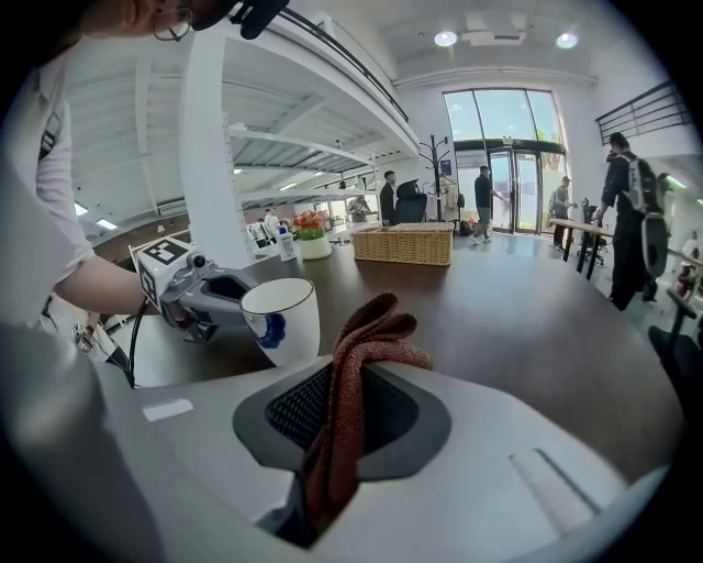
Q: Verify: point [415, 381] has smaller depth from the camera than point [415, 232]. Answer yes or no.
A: yes
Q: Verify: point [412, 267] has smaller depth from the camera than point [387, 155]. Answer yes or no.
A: yes
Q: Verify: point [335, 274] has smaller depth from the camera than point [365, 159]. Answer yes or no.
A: yes
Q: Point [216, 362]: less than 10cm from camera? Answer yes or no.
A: no
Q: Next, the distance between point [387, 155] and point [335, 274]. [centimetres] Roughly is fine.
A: 541
